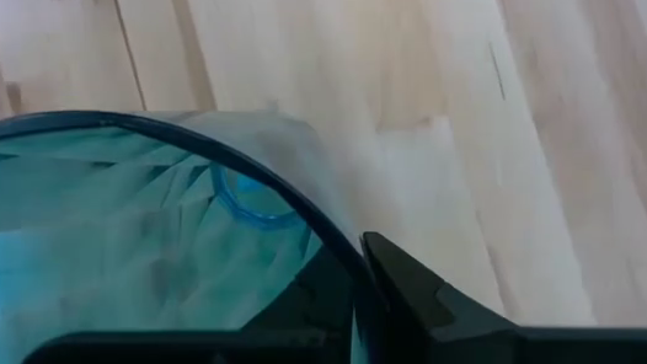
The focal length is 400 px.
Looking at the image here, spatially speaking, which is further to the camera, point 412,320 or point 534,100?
point 534,100

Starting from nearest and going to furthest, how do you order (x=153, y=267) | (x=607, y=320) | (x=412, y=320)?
(x=412, y=320) → (x=153, y=267) → (x=607, y=320)

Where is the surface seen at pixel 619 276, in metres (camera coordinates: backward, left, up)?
(-0.227, -0.168, -0.054)

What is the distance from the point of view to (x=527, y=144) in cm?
23.1

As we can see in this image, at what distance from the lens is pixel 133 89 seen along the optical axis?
9.69 inches

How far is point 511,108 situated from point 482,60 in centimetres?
3.2

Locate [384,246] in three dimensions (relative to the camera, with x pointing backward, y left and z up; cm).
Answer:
(-9.4, -1.4, -1.5)

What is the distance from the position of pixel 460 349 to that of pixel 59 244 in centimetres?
12.0

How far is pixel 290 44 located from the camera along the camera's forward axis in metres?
0.240

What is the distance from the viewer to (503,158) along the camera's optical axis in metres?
0.231

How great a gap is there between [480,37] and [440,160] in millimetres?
76

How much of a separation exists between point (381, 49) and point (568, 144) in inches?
4.77

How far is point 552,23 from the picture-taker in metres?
0.230

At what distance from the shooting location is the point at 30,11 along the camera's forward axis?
25.1 centimetres

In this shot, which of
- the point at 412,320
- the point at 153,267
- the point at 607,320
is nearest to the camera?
the point at 412,320

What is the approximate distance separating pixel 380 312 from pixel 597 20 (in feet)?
0.786

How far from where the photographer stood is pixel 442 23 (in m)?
0.234

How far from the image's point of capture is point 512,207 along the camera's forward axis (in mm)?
231

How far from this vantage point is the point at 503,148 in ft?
0.759

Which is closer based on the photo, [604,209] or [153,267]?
[153,267]

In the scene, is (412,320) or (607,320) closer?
(412,320)

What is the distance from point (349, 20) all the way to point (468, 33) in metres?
0.070

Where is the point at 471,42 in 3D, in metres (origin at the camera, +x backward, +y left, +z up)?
(-0.233, -0.087, 0.082)
